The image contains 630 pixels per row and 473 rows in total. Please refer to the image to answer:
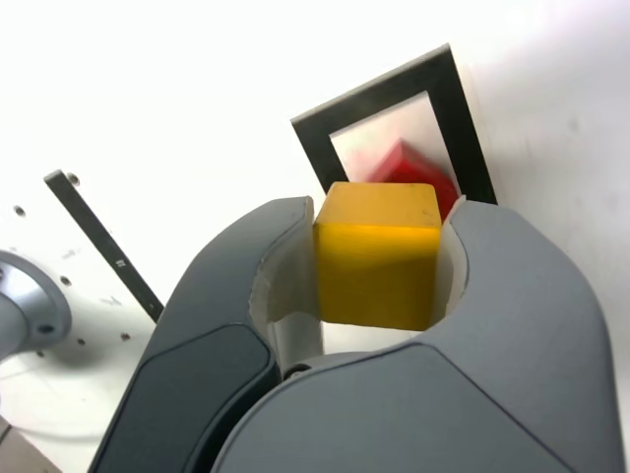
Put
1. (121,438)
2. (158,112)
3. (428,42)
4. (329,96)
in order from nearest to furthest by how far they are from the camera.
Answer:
(121,438)
(428,42)
(329,96)
(158,112)

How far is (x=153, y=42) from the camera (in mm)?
227

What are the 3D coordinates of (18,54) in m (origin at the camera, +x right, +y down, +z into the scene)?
(-0.188, -0.116, 0.244)

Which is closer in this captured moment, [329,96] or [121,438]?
[121,438]

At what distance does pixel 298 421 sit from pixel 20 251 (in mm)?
360

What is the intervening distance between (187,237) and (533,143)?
236 mm

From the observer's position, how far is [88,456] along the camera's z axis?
0.458m

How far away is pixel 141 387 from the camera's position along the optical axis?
0.066 m

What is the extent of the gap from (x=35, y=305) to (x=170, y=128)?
0.676 feet

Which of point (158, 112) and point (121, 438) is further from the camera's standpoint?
point (158, 112)

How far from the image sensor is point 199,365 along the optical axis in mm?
68

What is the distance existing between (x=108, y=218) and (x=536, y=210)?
0.298 metres

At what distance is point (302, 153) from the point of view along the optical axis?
243mm

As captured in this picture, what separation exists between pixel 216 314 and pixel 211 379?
15mm

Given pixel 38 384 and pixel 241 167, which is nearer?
pixel 241 167

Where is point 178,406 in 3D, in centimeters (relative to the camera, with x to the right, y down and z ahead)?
(-2.2, 2.8, 6.2)

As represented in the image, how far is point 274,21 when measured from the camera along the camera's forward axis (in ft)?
0.694

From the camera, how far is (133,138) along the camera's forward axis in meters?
0.257

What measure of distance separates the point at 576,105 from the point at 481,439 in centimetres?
22.2

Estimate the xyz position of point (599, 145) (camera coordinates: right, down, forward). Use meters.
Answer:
(0.162, -0.052, 0.214)

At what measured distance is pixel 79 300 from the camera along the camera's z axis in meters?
0.335

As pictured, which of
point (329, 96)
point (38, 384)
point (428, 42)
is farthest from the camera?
point (38, 384)

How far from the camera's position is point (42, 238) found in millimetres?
309
